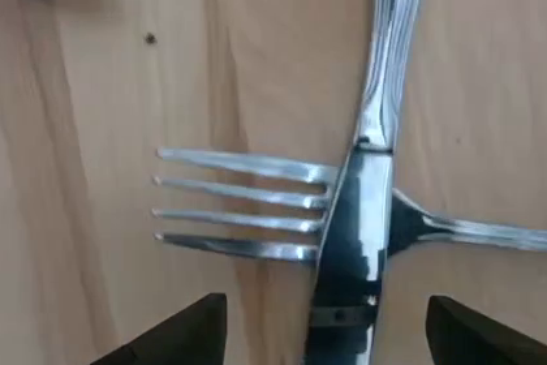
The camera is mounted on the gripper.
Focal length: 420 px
**Question:** Which direction and how far sideways to align the fingertips with the fork at pixel x=306, y=171, in mm? Roughly is fine.
**Answer:** 6 to the left

**Question:** Looking at the wrist feed, should the fingers be moved up or down to point at the fork at pixel x=306, y=171?
**Answer:** up

**Question:** Compute the lateral displacement of the knife at pixel x=343, y=273 from the center of the fingertips. Use mm. Roughly is fine.
**Answer:** 4 to the right

